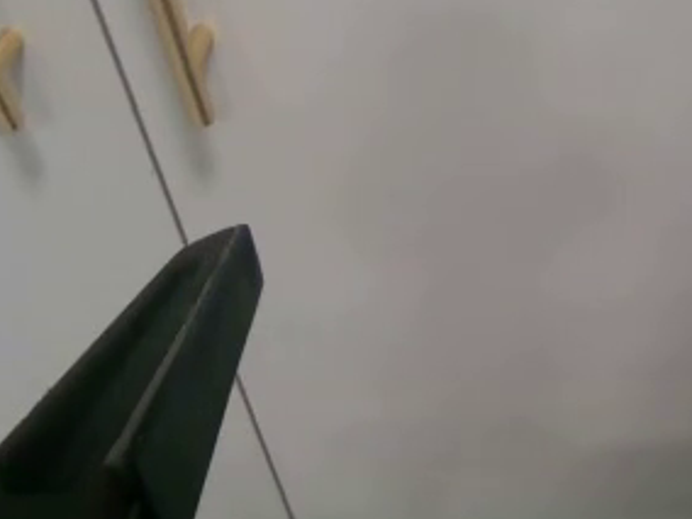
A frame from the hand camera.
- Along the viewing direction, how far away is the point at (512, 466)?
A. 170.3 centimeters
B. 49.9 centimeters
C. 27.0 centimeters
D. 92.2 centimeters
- B
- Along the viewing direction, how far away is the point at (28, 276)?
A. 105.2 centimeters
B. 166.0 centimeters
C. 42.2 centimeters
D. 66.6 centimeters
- C
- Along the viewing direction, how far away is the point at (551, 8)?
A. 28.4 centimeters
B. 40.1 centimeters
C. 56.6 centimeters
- A
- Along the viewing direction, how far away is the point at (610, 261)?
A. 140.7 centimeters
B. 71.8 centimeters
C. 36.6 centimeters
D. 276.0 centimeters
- C
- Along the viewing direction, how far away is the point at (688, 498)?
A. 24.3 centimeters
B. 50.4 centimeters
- B
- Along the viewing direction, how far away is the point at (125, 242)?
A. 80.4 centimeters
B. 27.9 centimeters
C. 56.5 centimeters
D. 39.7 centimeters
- D
